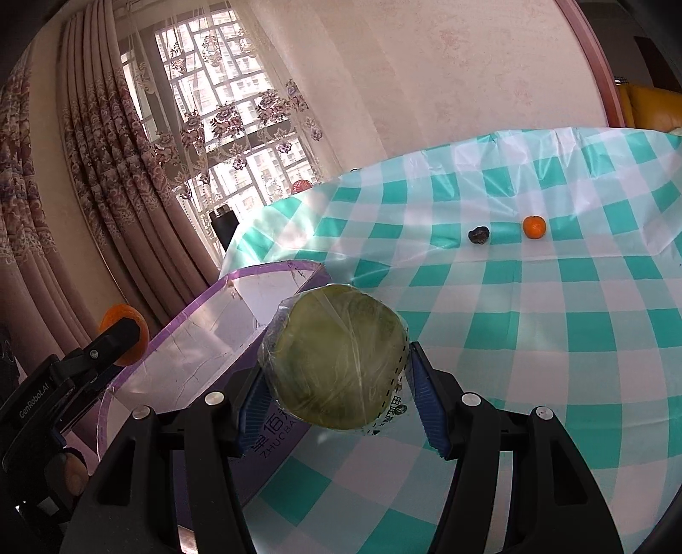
- spatial distance the small dark fruit near <479, 235> to the small mandarin near <534, 226>: 10 centimeters
- spatial distance the plastic-wrapped green fruit near <335, 356> to the checked tabletop near <554, 320>: 25 centimeters
- spatial distance the spot at pixel <556, 377> to the spot at pixel <406, 468>: 15 centimeters
- spatial distance the spot at pixel <244, 136> to the spot at pixel <244, 226>: 86 centimeters
- spatial distance the spot at pixel <124, 360> to the spot at pixel <456, 255>: 45 centimeters
- viewer distance to the plastic-wrapped green fruit near <335, 356>: 10 centimeters
- the small mandarin near <534, 226> vs the checked tabletop near <554, 320> nearer camera: the checked tabletop
